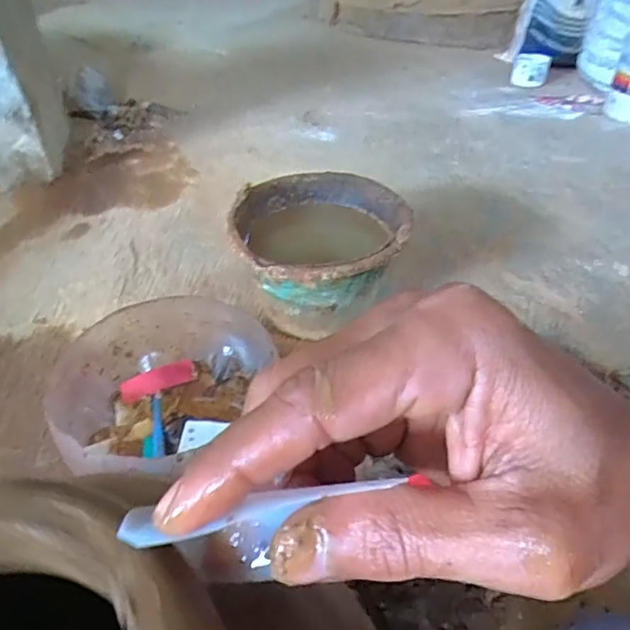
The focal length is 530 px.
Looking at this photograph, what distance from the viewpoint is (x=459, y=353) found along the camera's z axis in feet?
0.436

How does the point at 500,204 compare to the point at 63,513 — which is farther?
the point at 500,204

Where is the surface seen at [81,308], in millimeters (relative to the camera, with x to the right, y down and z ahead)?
(-367, -11, 834)

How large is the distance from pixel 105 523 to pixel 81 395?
54.4 cm

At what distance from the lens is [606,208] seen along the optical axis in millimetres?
1019

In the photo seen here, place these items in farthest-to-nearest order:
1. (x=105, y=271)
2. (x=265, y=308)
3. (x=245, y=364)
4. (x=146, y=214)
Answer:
(x=146, y=214) → (x=105, y=271) → (x=265, y=308) → (x=245, y=364)

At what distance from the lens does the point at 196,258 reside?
934 millimetres

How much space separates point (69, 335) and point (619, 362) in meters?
0.796

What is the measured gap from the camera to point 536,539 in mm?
122

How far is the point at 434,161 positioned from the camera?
1222 mm

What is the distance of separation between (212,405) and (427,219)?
583mm

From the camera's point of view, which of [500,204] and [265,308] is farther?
[500,204]

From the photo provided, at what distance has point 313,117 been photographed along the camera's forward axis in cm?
150.6

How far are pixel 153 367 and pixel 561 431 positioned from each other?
638 mm

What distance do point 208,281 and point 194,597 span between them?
0.781m

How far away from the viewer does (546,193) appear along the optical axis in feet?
3.555

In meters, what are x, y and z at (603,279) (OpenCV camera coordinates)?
(0.472, -0.057, 0.870)

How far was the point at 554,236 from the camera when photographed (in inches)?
37.99

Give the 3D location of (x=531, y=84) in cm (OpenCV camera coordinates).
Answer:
(63.3, -67.4, 155.6)

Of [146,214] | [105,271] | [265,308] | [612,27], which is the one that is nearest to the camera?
[265,308]

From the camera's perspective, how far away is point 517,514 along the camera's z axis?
0.411 feet

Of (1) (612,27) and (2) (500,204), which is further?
(1) (612,27)

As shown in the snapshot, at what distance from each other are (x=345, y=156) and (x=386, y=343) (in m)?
1.216
